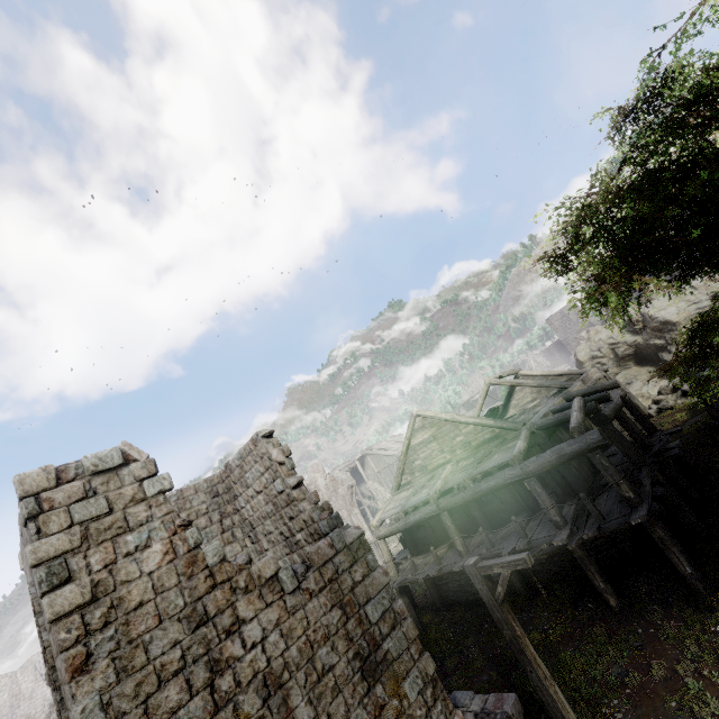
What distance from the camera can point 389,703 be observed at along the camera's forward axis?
747 centimetres

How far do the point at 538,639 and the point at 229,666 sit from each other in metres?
10.7

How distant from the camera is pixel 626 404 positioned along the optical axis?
53.2 feet

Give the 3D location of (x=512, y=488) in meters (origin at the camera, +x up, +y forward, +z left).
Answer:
(-5.52, 15.43, -6.58)

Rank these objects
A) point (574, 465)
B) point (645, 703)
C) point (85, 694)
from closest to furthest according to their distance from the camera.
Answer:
point (85, 694), point (645, 703), point (574, 465)

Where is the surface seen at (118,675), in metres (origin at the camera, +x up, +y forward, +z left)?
(-4.87, 5.54, 3.71)

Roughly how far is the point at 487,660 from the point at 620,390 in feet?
40.1

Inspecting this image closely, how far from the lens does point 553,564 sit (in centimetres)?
1453

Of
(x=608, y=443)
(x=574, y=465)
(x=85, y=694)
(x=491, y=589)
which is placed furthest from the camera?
(x=574, y=465)

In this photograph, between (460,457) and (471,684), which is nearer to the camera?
(471,684)

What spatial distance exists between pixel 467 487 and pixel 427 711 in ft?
25.1

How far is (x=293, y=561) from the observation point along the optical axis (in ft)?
36.3

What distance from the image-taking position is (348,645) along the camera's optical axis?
301 inches

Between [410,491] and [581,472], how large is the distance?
789 cm

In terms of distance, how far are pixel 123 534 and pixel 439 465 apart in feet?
46.9

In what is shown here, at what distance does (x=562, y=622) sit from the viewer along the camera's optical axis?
39.9 feet

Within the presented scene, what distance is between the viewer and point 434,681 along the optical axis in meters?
8.26

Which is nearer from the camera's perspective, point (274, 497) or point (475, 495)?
point (274, 497)

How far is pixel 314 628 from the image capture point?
24.5 ft

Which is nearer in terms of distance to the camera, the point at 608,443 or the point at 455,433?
the point at 608,443

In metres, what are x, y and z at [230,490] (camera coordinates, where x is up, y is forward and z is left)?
(-4.81, 13.20, 4.72)

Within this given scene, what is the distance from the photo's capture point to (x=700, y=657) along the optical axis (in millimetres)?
8289

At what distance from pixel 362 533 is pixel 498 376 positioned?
1987 cm
